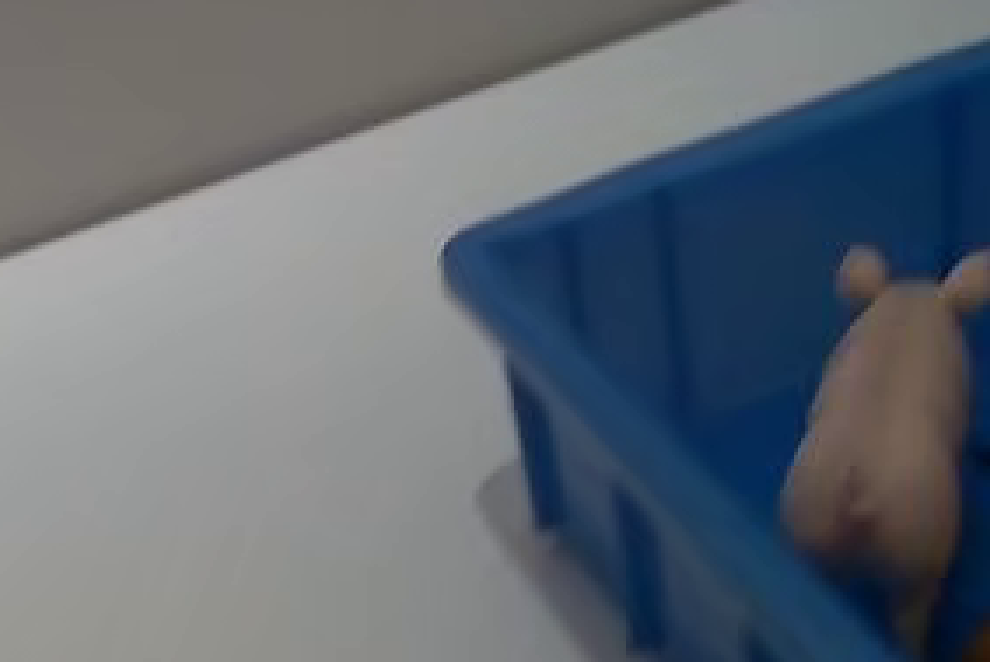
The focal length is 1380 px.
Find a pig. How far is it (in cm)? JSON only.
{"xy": [869, 499], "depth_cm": 22.6}
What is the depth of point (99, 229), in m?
0.495
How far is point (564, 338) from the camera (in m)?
0.247
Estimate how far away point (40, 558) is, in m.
0.338
